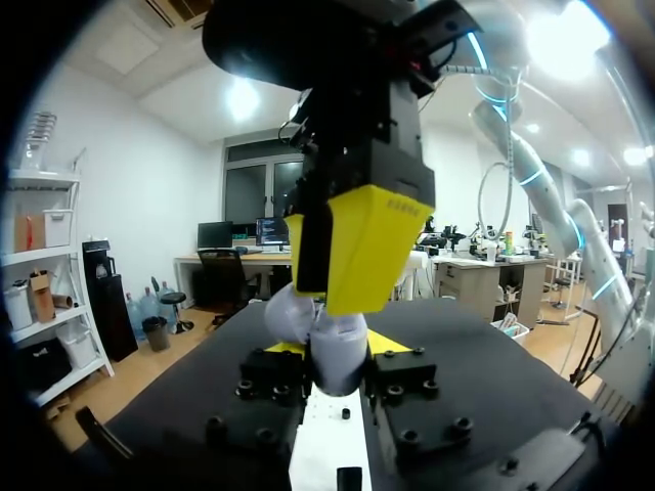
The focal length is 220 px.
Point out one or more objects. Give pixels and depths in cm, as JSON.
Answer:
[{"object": "case", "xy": [330, 349], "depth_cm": 7.3}]

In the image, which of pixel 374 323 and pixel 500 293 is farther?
pixel 500 293

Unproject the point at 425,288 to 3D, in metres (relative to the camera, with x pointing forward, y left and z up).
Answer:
(2.262, -0.992, -0.437)

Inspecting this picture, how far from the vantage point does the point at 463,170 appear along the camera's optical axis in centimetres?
244.5

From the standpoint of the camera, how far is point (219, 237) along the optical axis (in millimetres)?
2494

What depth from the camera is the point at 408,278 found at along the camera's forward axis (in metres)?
1.236

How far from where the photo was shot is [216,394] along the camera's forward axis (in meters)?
0.227

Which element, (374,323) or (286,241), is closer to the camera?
(374,323)

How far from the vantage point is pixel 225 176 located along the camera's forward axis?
2.992 m

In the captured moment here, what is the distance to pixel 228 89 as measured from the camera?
1.578 metres

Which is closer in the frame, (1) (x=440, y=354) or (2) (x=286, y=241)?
(1) (x=440, y=354)

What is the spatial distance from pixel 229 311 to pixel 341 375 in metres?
2.790

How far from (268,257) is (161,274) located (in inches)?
54.70

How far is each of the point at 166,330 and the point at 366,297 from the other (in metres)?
2.128

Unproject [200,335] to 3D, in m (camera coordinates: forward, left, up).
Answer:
(1.713, 1.369, -0.847)

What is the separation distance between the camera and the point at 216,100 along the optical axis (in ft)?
5.622

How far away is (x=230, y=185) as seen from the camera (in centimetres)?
301.9

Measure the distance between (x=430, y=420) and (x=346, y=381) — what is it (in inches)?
1.58
